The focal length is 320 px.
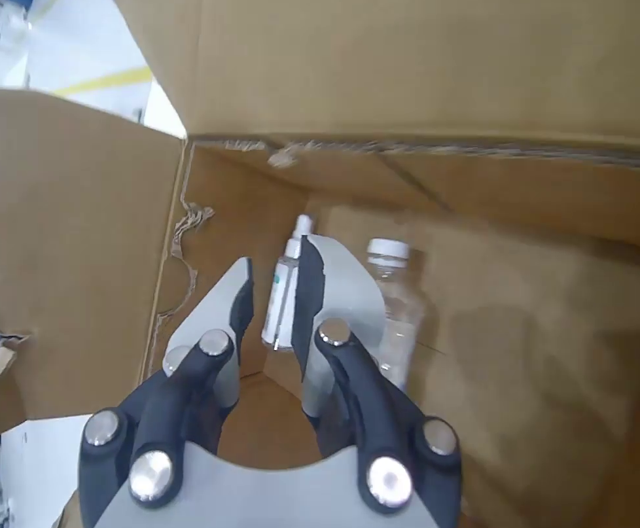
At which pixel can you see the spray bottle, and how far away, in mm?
[283,307], 313 mm

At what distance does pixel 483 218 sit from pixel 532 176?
0.128m

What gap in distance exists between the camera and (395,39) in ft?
0.340

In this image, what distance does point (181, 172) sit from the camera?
0.223 metres

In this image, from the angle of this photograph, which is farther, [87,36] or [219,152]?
[87,36]

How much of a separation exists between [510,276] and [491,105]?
17.2 cm

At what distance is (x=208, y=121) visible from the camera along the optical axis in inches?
7.75

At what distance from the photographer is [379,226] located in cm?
30.0

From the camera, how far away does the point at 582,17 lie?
3.00 inches

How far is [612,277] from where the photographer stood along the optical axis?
0.686 feet

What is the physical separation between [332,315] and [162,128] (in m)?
0.591

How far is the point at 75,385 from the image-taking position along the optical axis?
0.209 metres

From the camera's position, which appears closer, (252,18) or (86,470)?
(86,470)

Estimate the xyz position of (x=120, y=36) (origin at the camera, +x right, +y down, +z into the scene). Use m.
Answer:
(-1.459, -1.683, 2.072)

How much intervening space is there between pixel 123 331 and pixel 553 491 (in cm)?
32.7

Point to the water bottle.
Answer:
(401, 316)

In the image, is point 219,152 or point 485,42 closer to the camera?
point 485,42

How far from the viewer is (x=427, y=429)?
0.072 m

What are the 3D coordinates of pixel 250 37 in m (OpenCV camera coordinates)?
(-0.031, -0.100, 0.133)
